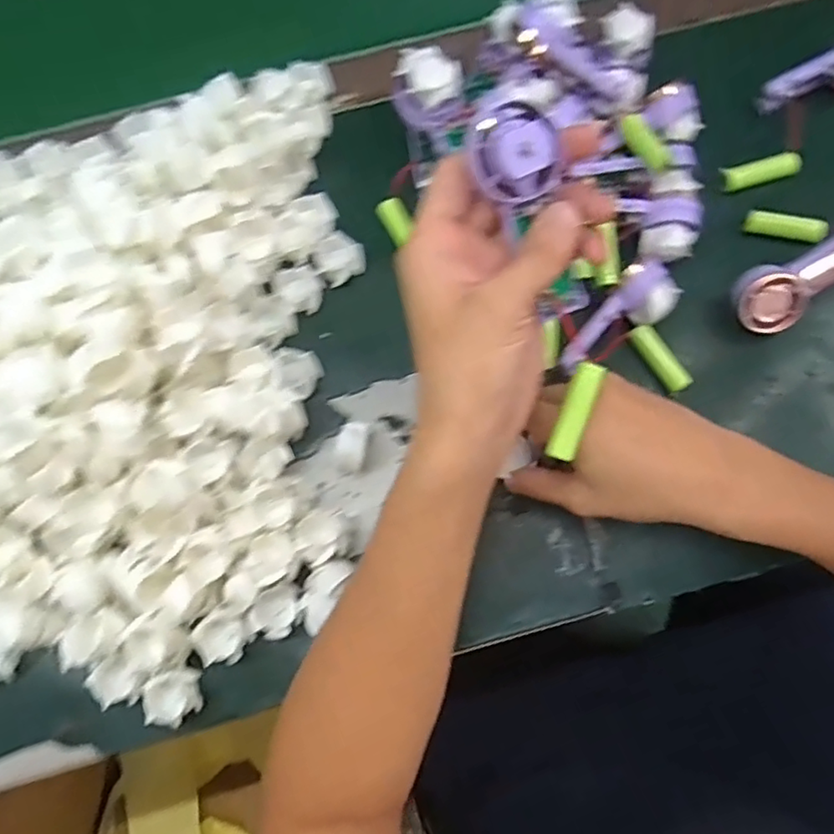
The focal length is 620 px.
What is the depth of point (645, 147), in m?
0.399
